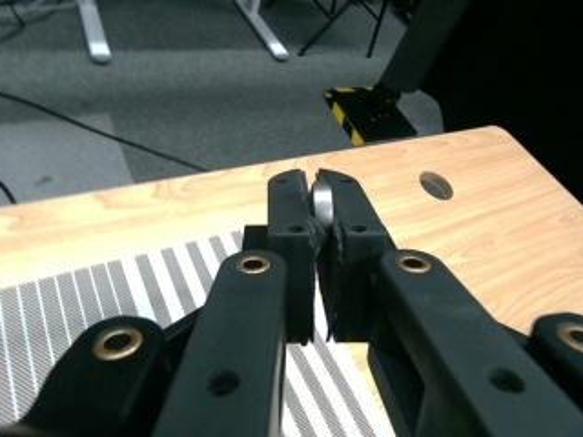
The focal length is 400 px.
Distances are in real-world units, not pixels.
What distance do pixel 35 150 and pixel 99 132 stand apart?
0.638 feet

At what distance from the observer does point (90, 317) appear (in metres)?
0.299

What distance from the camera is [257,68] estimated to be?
175.6 centimetres

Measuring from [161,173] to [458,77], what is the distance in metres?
1.171

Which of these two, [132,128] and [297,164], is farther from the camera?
[132,128]

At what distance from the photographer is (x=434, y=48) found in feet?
4.789

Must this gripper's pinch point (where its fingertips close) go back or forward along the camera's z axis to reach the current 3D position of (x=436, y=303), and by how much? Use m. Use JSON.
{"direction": "back", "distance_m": 0.042}

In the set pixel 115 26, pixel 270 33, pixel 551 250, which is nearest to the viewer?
pixel 551 250

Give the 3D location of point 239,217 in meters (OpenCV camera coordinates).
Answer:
(-0.053, -0.001, 0.399)

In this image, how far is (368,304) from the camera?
8.7 centimetres

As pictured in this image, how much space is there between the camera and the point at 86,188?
114.0cm

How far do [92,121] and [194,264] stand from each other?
116.6 cm

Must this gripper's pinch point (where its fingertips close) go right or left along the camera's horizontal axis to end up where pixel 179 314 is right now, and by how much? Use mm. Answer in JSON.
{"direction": "left", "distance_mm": 95}

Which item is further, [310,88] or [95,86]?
[310,88]

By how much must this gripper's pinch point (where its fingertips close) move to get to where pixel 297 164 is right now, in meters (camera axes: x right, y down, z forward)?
(0.004, -0.059, 0.363)

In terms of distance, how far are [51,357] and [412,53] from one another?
154.6cm

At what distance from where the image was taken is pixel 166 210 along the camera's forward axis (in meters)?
0.379

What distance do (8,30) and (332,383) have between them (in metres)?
1.764

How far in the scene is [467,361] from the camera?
0.178ft

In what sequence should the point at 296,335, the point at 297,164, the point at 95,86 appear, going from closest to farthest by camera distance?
the point at 296,335
the point at 297,164
the point at 95,86

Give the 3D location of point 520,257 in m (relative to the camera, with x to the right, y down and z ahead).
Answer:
(0.283, 0.048, 0.491)

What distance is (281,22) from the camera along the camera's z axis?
6.842ft

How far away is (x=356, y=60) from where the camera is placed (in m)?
2.065

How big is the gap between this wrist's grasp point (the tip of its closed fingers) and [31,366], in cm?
26.6

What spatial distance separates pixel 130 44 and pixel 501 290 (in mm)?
1659

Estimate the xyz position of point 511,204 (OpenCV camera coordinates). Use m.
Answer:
(0.307, -0.019, 0.555)

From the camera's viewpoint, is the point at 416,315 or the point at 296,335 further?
the point at 296,335
